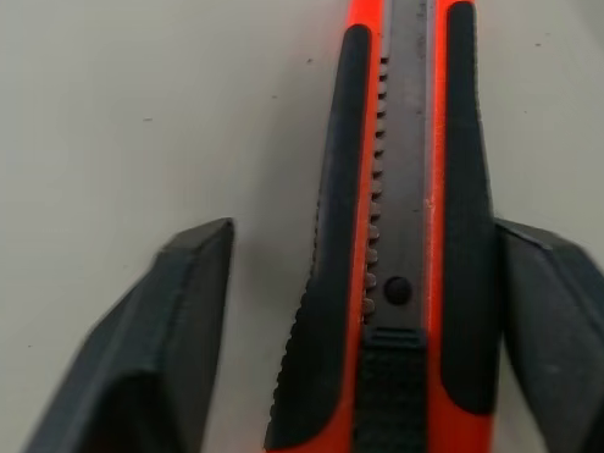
What's the camera depth reading for the surface at (x=472, y=153)? Round it. Reply in plain English.
The surface at (x=472, y=153) is at a depth of 9 centimetres.
how far the surface at (x=408, y=243) from the surface at (x=177, y=181)
Round it. Reply in plain English.
The direct distance between the surface at (x=408, y=243) and the surface at (x=177, y=181) works out to 5 centimetres.
So which is further, the surface at (x=408, y=243) or the surface at (x=317, y=1)? Reply in plain English.
As for the surface at (x=408, y=243) and the surface at (x=317, y=1), the farther away is the surface at (x=317, y=1).
Tell me the distance from the viewpoint to the surface at (x=177, y=181). Round it. Reply in plain English.
As far as I can tell, the surface at (x=177, y=181) is 11 centimetres from the camera.
